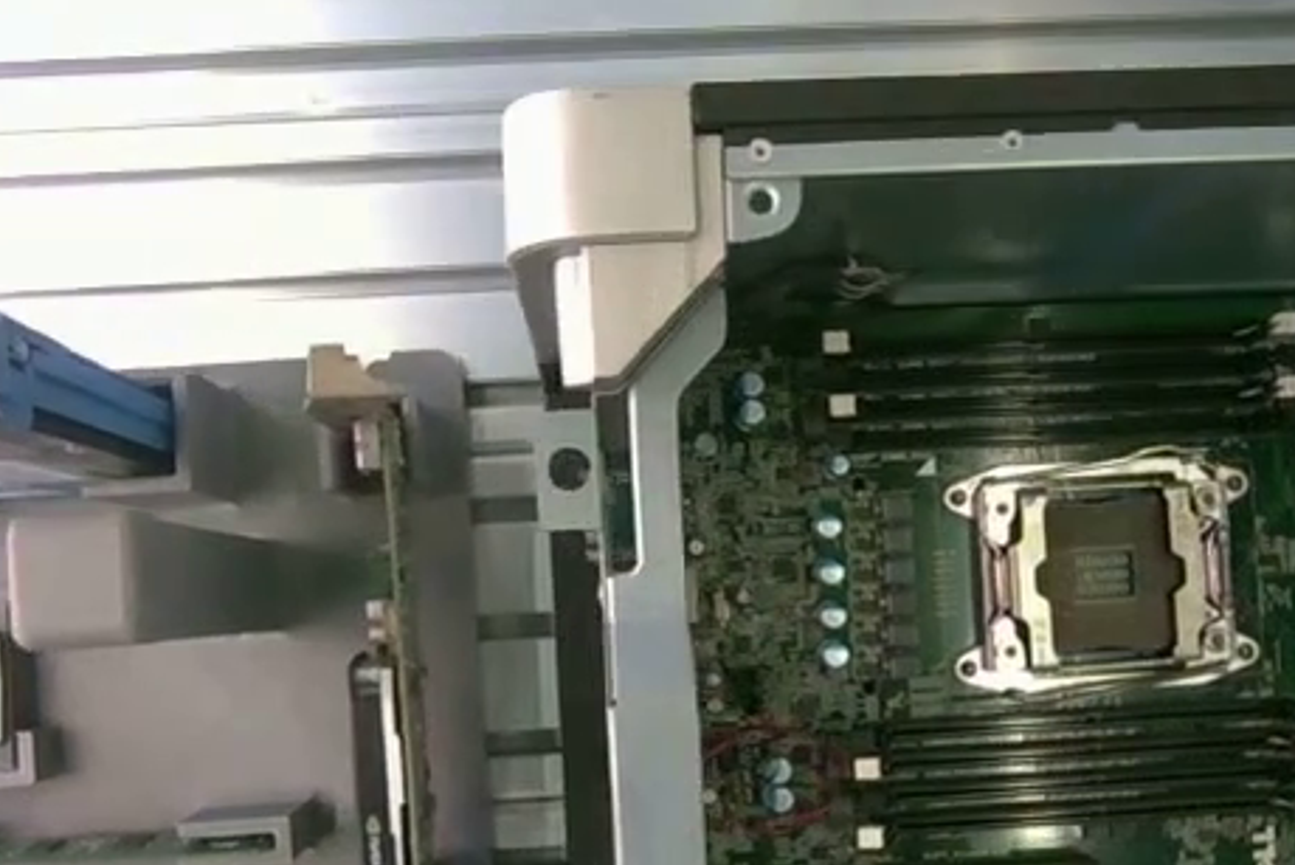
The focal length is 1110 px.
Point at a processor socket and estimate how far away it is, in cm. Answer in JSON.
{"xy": [1104, 584], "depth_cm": 36.5}
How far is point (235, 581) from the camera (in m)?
0.324
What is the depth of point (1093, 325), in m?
0.366
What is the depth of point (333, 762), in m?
0.367
